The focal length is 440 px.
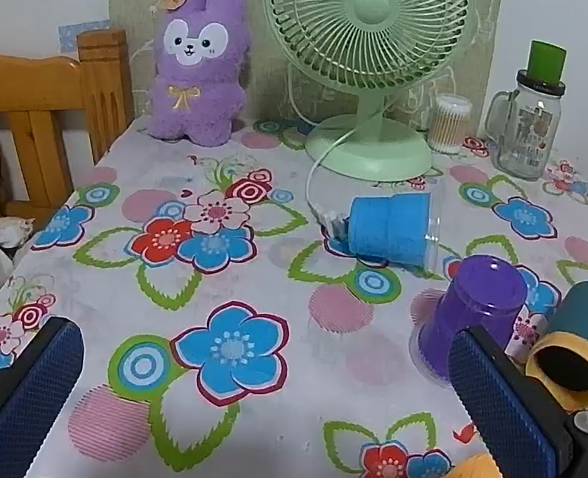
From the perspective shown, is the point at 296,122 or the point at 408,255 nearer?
the point at 408,255

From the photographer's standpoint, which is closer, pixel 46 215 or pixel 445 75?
pixel 445 75

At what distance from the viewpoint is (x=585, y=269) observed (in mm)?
409

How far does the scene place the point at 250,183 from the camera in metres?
0.509

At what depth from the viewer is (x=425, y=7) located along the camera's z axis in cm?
37.5

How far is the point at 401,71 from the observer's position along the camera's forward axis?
0.433 metres

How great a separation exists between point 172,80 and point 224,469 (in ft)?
1.563

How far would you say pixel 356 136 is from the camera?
571mm

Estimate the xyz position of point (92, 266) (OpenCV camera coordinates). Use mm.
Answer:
(-184, 28, 376)

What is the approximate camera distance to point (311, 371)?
1.008 feet

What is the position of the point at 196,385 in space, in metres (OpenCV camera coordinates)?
(-0.066, 0.103, 0.289)

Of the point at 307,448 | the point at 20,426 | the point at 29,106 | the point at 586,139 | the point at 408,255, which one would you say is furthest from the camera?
the point at 586,139

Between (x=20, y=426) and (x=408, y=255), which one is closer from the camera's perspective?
(x=20, y=426)

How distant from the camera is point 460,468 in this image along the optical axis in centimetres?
16.9

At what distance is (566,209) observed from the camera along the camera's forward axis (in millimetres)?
508

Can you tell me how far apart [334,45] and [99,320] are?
339mm

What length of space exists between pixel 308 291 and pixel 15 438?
312 millimetres

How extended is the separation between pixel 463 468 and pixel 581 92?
71.7 cm

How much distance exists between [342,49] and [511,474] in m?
0.411

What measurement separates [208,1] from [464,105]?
1.282 feet

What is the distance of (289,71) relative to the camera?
0.630 metres

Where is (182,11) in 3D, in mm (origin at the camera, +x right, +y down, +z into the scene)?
(-149, -309, 529)

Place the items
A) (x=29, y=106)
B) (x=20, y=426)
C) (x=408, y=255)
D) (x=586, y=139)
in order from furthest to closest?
(x=586, y=139), (x=29, y=106), (x=408, y=255), (x=20, y=426)
